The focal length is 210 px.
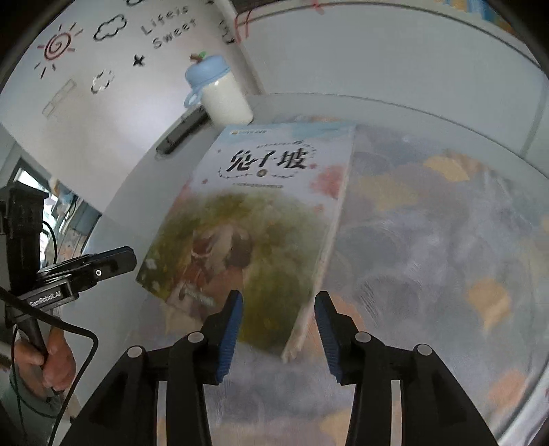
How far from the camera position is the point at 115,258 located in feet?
0.47

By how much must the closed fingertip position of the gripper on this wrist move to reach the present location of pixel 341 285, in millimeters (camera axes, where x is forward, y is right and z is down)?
(21, 47, -5)

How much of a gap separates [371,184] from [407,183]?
38 mm

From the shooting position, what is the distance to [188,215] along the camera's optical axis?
0.607 ft

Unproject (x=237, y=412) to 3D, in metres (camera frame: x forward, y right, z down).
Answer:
(0.127, -0.031, 0.136)

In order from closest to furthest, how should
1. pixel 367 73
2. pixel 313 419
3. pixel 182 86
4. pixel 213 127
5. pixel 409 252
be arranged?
1. pixel 313 419
2. pixel 409 252
3. pixel 367 73
4. pixel 213 127
5. pixel 182 86

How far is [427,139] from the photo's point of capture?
186 mm

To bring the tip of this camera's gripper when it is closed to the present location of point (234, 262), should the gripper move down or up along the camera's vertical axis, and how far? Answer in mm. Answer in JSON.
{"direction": "up", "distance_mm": 22}

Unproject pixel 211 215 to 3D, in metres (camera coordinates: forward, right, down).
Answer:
(0.177, -0.057, -0.023)

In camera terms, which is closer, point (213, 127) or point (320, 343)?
point (320, 343)

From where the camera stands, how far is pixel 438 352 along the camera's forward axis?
103 mm

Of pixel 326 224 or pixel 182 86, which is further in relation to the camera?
pixel 182 86

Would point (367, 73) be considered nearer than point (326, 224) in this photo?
No

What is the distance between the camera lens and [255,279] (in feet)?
0.46

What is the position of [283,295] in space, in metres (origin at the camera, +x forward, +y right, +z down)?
(0.131, 0.004, 0.034)

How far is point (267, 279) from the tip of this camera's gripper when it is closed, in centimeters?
1.7

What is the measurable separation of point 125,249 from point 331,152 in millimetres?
208

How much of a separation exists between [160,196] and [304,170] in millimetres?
245

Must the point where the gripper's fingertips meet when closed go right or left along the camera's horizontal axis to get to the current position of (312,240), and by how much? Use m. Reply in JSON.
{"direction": "right", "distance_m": 0.023}

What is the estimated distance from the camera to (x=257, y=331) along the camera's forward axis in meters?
0.12

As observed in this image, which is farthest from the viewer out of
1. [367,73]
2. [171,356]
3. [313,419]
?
[367,73]

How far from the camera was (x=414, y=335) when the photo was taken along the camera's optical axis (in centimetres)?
11.6

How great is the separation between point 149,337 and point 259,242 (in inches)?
6.49

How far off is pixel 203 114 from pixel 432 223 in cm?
45.5

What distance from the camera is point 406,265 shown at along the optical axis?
140 millimetres

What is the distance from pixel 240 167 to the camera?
194 mm

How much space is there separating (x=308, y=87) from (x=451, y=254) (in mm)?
330
